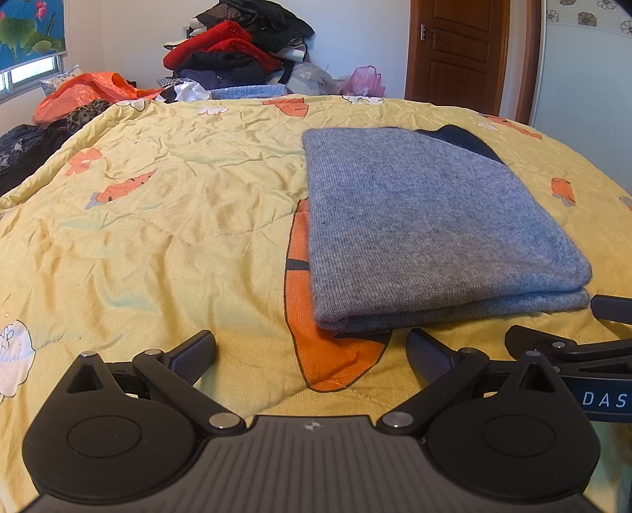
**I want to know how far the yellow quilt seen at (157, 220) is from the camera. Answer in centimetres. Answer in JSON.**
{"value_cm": 22.7}

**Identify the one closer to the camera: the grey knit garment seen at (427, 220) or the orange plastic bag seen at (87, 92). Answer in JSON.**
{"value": "grey knit garment"}

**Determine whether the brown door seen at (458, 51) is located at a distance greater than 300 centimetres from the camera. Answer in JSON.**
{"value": false}

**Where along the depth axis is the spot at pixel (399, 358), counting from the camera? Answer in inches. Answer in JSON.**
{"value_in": 5.3}

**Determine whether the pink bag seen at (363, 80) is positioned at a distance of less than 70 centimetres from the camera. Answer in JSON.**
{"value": false}

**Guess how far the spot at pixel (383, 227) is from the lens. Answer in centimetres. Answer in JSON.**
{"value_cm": 18.3}

